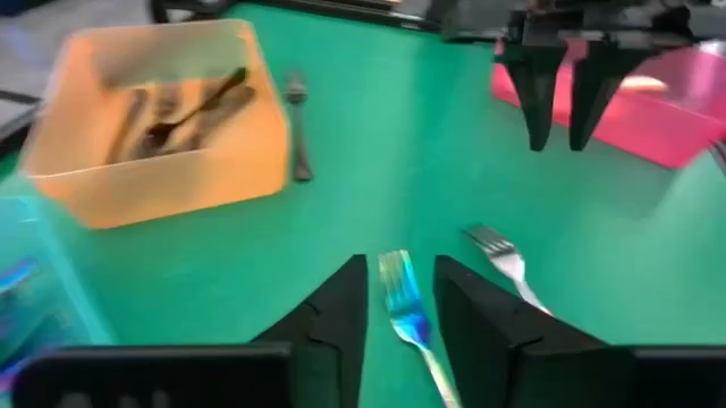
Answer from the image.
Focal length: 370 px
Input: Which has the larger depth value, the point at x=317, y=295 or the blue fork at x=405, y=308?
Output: blue fork at x=405, y=308
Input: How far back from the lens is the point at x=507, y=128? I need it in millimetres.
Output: 439
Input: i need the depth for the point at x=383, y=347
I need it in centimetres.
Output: 24.9
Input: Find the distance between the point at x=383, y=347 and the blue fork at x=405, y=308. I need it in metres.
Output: 0.032
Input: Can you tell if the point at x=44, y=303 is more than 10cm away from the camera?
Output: yes
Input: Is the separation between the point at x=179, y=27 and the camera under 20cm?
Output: no
